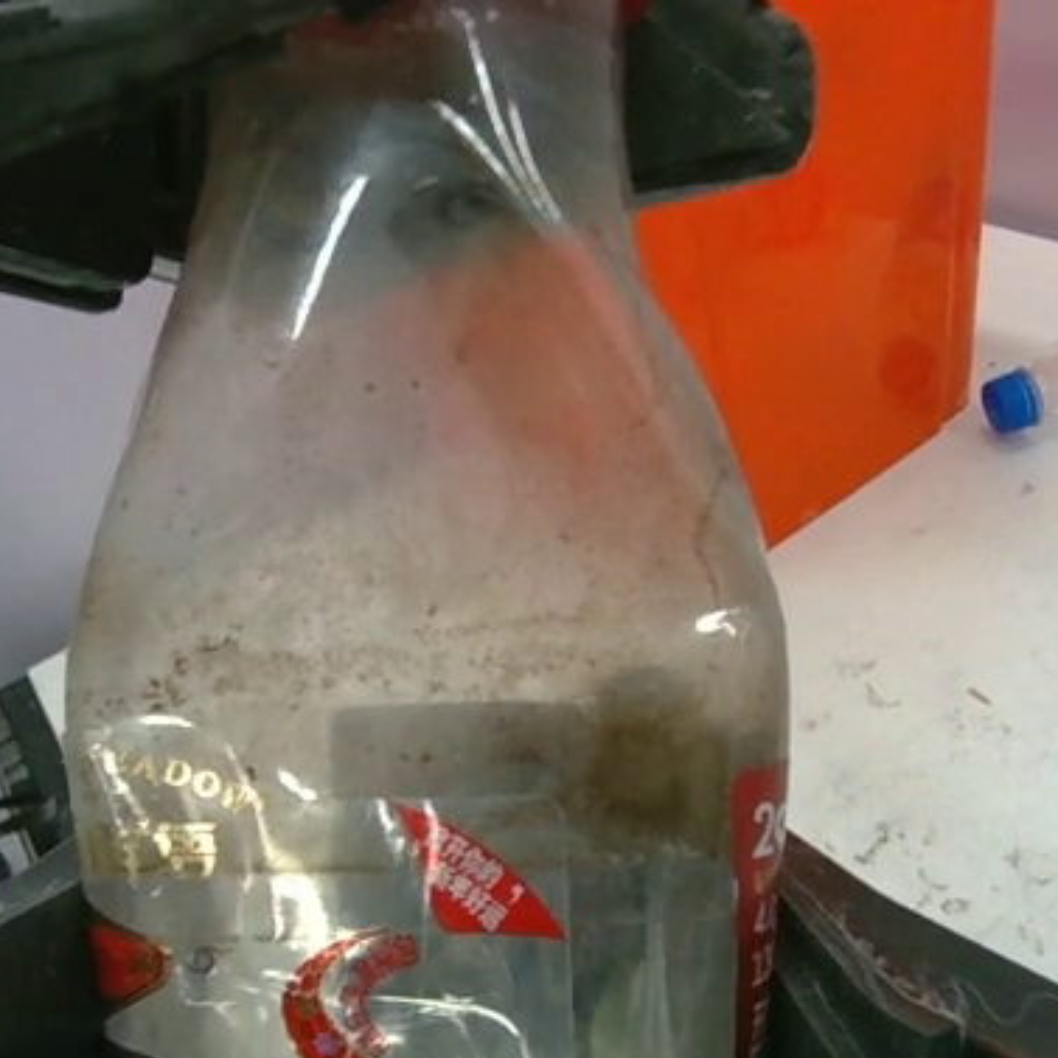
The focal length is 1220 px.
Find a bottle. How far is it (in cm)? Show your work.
Position in the image: (427, 658)
Edge pixels: (68, 673), (784, 673)
Size in the image = 784 − 68 = 716 px
Physical size ≈ 5.5 cm
Depth = focal length × physical size / size in the image = 1220 × 5.5 / 716 = 9.4 cm
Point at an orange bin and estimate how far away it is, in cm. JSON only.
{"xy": [818, 265], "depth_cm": 54.8}
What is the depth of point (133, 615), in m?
0.092
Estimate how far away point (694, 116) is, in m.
0.108
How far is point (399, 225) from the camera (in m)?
0.090
